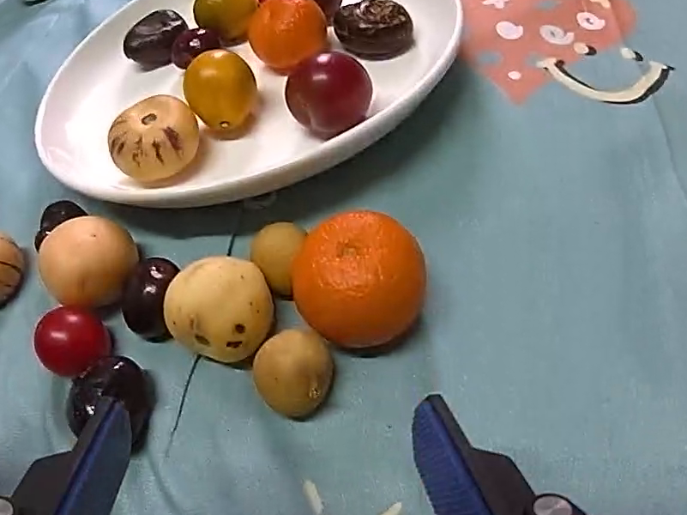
Prompt: Is the width of the tan round fruit at pixel (217,305) over 2.4 cm?
A. No
B. Yes
Response: B. Yes

Prompt: With the tan round fruit at pixel (217,305) as the destination, does the white oval plate at pixel (78,107) travel closer to the camera or farther from the camera?
A. closer
B. farther
Response: A. closer

Prompt: Please say which way the white oval plate at pixel (78,107) must be moved horizontally for it to be centred in this photo.
A. right
B. left
Response: A. right

Prompt: To bring the tan round fruit at pixel (217,305) to the white oval plate at pixel (78,107), is the motion to the right or to the left in the image?
A. right
B. left
Response: B. left

Prompt: For moving the tan round fruit at pixel (217,305) to the white oval plate at pixel (78,107), state the direction in the image: up or down.
A. up
B. down
Response: A. up

